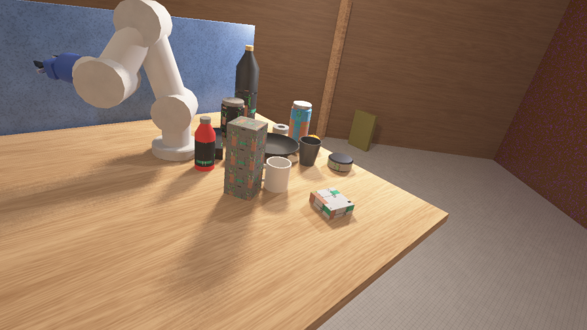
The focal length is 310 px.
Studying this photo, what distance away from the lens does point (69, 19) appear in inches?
35.56

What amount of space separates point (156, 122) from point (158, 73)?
13.5cm

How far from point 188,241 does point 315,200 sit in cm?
33.0

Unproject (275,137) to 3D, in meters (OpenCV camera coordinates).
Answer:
(-0.067, -0.103, 1.129)

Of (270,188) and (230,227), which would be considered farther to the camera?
(270,188)

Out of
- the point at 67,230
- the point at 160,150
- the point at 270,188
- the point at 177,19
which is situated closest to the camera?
the point at 67,230

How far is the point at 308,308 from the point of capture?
52.4cm

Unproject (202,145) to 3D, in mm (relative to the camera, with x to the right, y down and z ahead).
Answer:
(-251, -55, 845)

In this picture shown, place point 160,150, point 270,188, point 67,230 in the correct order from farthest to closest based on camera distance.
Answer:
point 160,150
point 270,188
point 67,230

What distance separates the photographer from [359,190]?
0.92m

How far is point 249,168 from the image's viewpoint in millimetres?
742

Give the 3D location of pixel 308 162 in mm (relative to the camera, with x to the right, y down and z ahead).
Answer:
(50, -10, 999)

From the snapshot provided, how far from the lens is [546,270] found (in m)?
2.04

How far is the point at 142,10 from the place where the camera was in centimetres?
73.1

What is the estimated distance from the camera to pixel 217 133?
105.1cm

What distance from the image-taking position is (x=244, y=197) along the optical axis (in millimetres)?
782

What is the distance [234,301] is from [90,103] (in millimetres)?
571

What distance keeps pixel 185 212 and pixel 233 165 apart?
156 mm

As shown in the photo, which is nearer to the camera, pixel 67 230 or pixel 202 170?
pixel 67 230

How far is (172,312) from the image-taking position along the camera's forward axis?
0.48m

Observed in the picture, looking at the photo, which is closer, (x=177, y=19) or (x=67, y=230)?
(x=67, y=230)

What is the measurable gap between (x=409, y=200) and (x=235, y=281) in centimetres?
57.9

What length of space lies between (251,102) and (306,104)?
221mm
